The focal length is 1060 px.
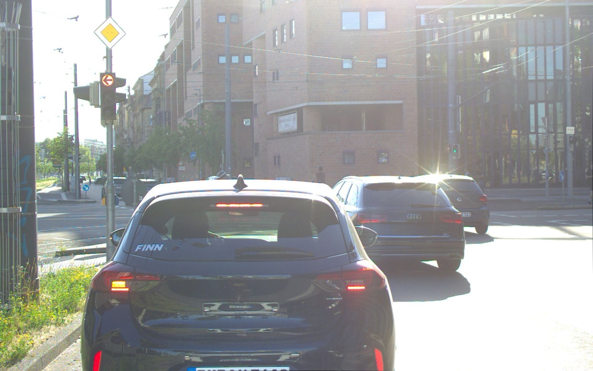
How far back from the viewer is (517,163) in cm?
7196

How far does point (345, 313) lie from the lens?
539 cm

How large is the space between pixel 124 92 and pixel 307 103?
59996mm

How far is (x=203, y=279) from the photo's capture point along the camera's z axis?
5333 mm

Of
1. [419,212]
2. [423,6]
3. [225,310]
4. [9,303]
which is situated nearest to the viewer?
[225,310]

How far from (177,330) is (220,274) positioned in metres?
0.36

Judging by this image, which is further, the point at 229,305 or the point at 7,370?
the point at 7,370

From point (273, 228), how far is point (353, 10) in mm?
70194

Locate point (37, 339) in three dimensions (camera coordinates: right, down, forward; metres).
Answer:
(-2.05, 1.25, 8.44)

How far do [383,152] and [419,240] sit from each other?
6028 centimetres

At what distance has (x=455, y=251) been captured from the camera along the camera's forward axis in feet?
47.9

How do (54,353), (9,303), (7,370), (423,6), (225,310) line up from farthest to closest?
(423,6), (9,303), (54,353), (7,370), (225,310)

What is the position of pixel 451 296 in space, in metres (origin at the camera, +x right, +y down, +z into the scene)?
(1.91, 1.39, 12.89)

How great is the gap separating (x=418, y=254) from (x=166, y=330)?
9.46m

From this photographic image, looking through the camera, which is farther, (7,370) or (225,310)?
(7,370)

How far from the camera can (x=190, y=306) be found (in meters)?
5.28

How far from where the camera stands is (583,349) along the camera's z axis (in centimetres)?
910

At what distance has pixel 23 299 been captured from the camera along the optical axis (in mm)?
10093

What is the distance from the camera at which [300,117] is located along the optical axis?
261 feet

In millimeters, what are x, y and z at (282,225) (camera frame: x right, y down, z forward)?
(-66, 231, 5684)

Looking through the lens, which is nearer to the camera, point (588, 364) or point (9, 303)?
point (588, 364)

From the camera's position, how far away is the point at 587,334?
10002mm

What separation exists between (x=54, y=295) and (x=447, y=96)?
64062 millimetres
